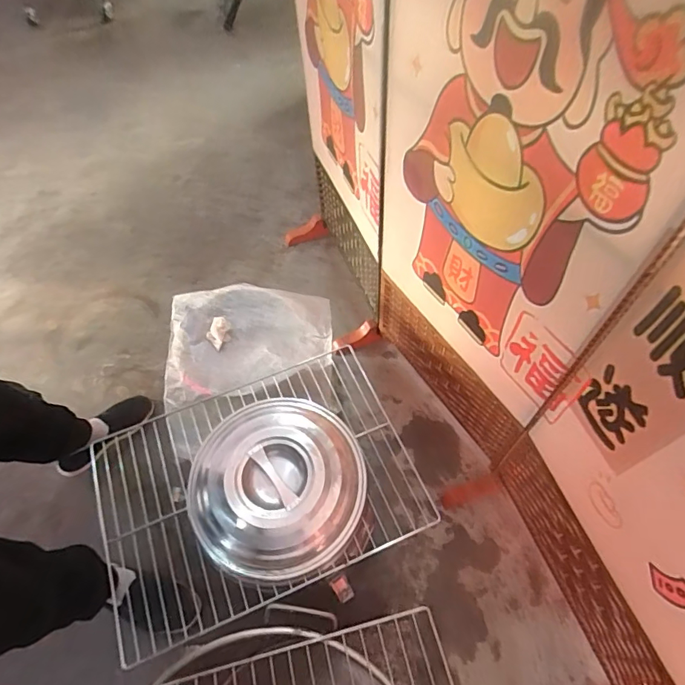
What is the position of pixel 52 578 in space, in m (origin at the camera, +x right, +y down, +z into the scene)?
(-0.495, 0.403, 0.795)

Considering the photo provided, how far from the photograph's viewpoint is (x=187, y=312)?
1161 mm

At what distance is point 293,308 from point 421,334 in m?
0.320

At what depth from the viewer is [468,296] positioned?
0.843m

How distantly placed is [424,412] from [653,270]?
83.4 cm

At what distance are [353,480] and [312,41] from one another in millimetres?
930

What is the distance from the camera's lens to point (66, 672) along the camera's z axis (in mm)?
975

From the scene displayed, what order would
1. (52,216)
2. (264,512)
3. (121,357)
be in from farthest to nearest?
(52,216) → (121,357) → (264,512)

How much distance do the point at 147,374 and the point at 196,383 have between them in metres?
0.408

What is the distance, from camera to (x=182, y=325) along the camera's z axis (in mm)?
1146

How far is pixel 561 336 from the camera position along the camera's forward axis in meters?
0.672

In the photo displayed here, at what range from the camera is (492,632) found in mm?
1019

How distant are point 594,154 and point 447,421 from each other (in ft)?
2.939

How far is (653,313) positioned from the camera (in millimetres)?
512

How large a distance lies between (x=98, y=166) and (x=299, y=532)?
1816mm

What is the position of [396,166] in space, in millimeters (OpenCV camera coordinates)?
(97, -319, 840)

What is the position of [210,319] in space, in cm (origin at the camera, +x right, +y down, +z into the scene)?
(-32.9, -5.7, 115.8)

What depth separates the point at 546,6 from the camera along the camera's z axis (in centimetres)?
45.1

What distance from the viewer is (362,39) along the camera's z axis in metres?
0.767

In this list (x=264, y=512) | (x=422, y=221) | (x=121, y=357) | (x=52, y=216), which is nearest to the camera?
(x=264, y=512)

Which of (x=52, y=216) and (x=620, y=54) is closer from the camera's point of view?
(x=620, y=54)

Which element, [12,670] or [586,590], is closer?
[586,590]

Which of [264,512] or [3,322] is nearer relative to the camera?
[264,512]
